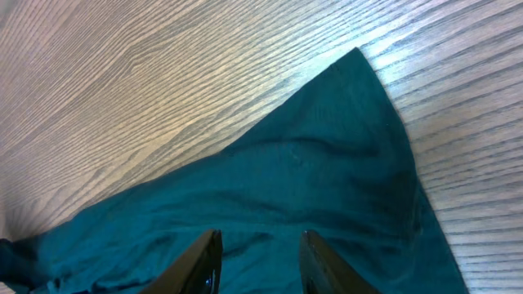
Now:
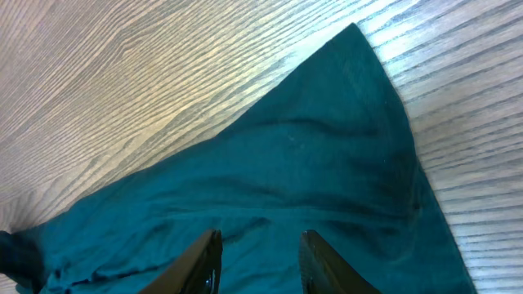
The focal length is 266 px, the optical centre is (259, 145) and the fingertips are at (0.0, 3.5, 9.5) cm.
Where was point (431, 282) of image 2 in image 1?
out of view
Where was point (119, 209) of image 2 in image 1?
[122, 220]
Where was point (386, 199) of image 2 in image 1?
[387, 218]
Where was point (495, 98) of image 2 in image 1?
[493, 122]
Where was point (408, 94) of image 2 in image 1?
[409, 116]
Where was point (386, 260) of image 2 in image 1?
[387, 279]
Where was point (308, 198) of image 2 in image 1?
[310, 215]
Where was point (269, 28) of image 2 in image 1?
[275, 49]
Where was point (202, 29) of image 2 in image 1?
[210, 48]
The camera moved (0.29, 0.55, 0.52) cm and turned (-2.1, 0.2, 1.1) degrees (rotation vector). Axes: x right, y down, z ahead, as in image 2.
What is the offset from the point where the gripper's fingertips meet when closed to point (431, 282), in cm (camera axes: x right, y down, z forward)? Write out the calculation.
Match in image 1: out of view, so can't triangulate
Estimated depth ≈ 18.6 cm
Right of the camera ≈ 12.2 cm
Down from the camera ≈ 9.7 cm
Offset = (right, down, depth) - fingertips = (12.2, 9.7, 18.6) - (0.0, 3.5, 9.5) = (12.2, 6.2, 9.1) cm
Is that point where the fingertips would close? no
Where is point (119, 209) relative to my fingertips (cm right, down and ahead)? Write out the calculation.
Match in image 1: (122, 220)
Lens distortion: small
With the camera's turn undone = (122, 220) rotated by (2.1, -0.2, -1.1) degrees = (124, 212)
Parallax in x = 124 - 119 = 5 px, too small to triangulate
Estimated depth ≈ 30.2 cm
Right of the camera = (x - centre x) · depth / focal length = (119 - 259) · 30.2 / 266 = -15.9 cm
Down from the camera = (y - centre y) · depth / focal length = (209 - 145) · 30.2 / 266 = 7.3 cm
Offset = (right, down, depth) - fingertips = (-15.9, 7.3, 30.2) - (0.0, 3.5, 9.5) = (-15.9, 3.8, 20.7) cm
Is that point where the fingertips would close? no
